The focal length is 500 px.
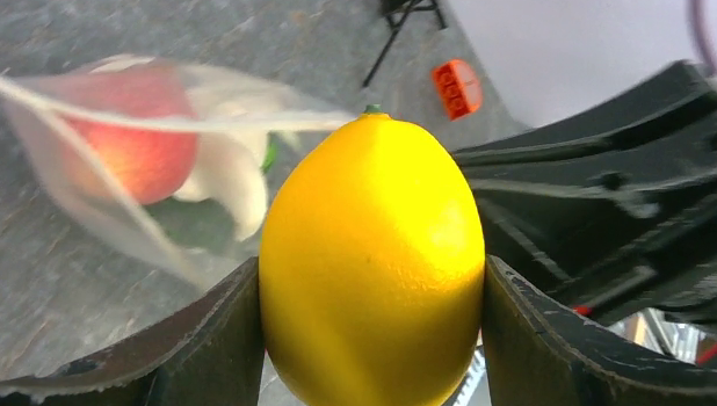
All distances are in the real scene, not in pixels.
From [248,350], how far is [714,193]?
0.15 meters

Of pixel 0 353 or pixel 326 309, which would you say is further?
pixel 0 353

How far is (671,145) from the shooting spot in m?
0.16

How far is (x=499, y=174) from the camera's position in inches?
6.86

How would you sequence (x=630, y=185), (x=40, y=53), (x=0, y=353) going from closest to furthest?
(x=630, y=185) < (x=0, y=353) < (x=40, y=53)

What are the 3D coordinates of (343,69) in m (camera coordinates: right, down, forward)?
(-0.014, -0.132, 0.496)

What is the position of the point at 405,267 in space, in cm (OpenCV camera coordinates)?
(1.1, 1.5, 11.3)

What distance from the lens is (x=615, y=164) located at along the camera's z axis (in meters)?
0.17

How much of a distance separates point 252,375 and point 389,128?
0.07m

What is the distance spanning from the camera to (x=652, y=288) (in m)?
0.17

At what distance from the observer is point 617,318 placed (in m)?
0.19

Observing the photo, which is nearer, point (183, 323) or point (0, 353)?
point (183, 323)

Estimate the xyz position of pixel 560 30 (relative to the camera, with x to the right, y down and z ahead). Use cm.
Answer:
(25.5, -21.7, 62.0)

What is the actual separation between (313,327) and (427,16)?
22.29 inches

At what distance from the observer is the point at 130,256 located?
1.079ft

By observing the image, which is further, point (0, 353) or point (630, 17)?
point (630, 17)

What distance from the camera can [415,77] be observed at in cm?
56.9

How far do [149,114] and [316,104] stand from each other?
232 millimetres

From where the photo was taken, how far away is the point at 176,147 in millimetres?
254

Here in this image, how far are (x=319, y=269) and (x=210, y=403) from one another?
3.5cm

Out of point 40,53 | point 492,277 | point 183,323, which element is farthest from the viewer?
point 40,53

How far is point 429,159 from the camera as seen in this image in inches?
4.85

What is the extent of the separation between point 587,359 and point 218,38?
0.40m
